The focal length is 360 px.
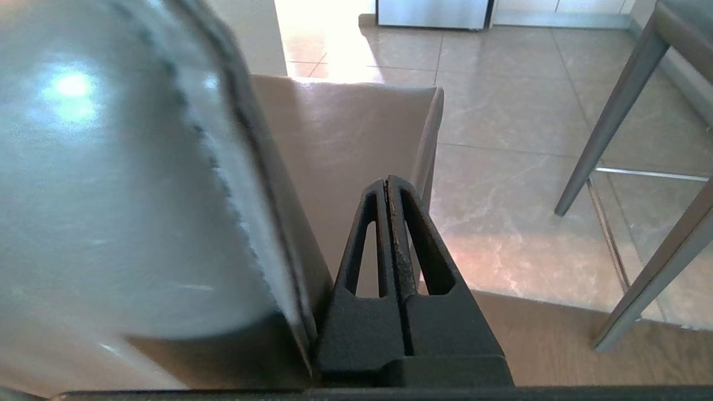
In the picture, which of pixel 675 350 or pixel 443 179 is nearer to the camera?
pixel 675 350

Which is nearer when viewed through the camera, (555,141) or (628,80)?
(628,80)

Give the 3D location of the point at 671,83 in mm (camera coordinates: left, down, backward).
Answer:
(-1423, -546, -1631)

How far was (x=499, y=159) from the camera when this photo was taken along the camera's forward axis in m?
1.29

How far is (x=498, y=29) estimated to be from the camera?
86.02 inches

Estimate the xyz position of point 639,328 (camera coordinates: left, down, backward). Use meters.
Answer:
(-0.648, 0.293, -0.829)

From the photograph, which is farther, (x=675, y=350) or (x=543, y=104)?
(x=543, y=104)

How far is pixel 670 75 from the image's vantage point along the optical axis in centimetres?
162.9

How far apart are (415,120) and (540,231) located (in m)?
0.82

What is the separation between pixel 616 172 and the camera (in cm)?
121.4

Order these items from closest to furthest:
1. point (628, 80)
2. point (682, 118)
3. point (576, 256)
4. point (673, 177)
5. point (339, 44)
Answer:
1. point (628, 80)
2. point (576, 256)
3. point (673, 177)
4. point (682, 118)
5. point (339, 44)

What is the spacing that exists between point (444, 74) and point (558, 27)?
953 millimetres

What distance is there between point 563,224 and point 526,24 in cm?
157.6

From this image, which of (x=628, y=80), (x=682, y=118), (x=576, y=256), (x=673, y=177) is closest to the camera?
(x=628, y=80)

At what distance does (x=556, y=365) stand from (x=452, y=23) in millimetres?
1949

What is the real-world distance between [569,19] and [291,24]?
1674mm

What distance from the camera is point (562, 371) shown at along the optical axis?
0.77 metres

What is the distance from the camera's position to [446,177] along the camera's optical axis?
4.024ft

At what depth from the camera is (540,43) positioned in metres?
2.00

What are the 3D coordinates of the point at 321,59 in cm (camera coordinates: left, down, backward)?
(21.2, -77.5, -193.3)

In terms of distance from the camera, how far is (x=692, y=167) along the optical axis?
1.23 m

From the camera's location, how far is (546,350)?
2.629ft

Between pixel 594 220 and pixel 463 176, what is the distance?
41.0 cm
